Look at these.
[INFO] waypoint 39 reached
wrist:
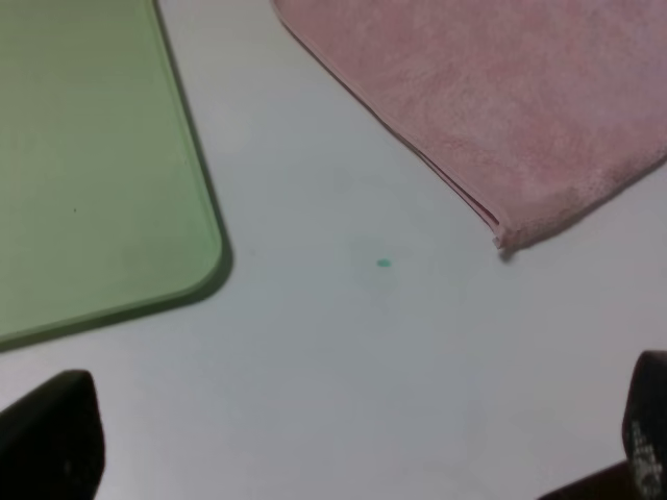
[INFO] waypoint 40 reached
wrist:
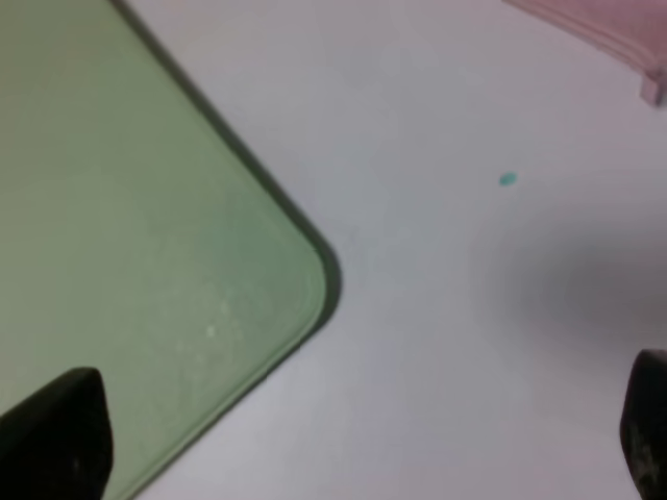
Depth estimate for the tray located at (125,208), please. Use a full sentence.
The depth of the tray located at (125,208) is 36.5 cm.
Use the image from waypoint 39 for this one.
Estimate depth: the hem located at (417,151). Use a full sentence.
The camera's distance to the hem located at (417,151) comes out to 46.7 cm.
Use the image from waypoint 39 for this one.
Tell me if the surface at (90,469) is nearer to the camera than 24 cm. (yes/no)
yes
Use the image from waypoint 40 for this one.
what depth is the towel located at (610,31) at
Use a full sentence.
The z-distance from the camera to the towel located at (610,31) is 31.0 cm.
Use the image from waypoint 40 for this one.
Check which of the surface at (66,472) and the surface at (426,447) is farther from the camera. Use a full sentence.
Between the surface at (66,472) and the surface at (426,447), the more distant from the lens is the surface at (426,447).
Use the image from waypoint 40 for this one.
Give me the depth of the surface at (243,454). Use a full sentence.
The distance between the lens and the surface at (243,454) is 35.3 cm.
